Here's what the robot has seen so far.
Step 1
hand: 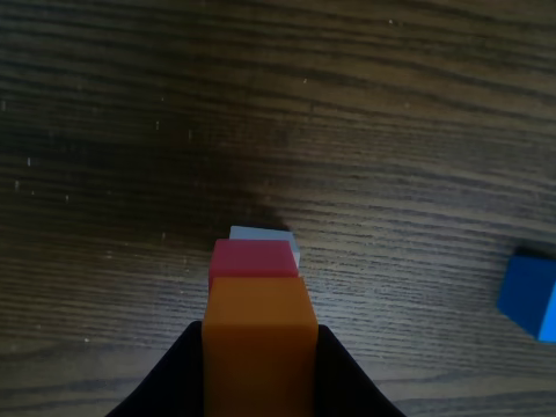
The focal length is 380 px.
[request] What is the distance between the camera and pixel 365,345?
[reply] Looks like 17.4 centimetres.
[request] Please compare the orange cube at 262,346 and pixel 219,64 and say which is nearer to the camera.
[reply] Closer: the orange cube at 262,346
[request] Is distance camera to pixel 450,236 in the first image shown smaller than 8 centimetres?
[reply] no
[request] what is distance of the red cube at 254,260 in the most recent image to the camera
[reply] Looks like 11.2 centimetres.
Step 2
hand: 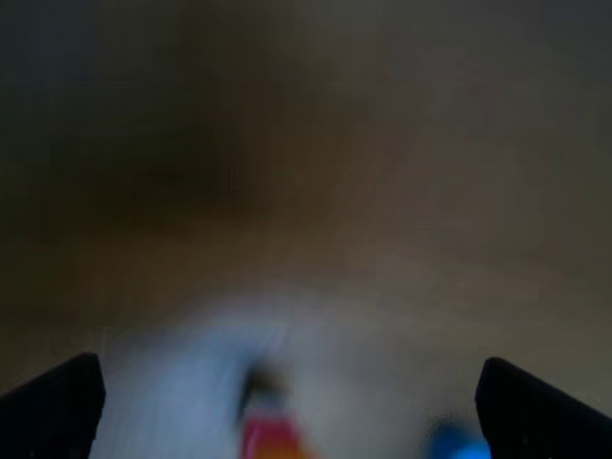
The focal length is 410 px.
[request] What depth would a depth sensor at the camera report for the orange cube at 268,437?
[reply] About 19.0 centimetres from the camera.
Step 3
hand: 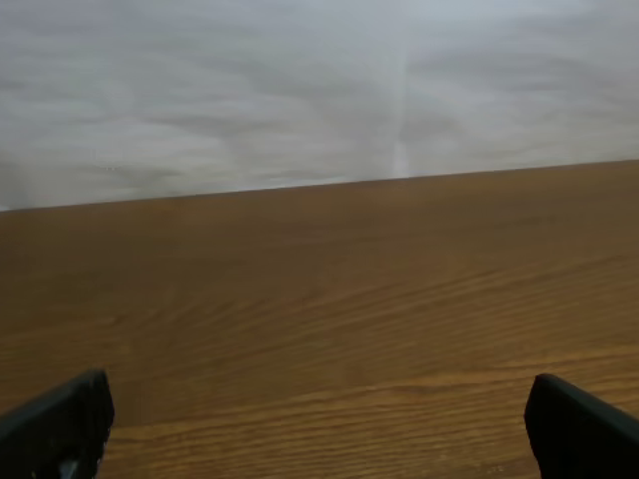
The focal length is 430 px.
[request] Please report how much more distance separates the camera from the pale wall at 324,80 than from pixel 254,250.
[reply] Roughly 9.4 centimetres farther from the camera.
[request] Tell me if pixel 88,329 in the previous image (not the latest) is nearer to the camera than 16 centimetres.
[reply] no
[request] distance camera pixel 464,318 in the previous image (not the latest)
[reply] Roughly 26.7 centimetres.
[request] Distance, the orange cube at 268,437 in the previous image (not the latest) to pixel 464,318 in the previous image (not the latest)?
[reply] Roughly 14.7 centimetres in a straight line.
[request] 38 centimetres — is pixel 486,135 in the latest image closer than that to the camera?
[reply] no
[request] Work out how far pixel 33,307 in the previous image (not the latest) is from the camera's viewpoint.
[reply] It's 20.6 centimetres away.
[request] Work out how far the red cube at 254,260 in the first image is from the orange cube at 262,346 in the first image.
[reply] Just about 3.5 centimetres.
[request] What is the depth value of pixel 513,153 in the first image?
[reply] I'd say 16.1 centimetres.
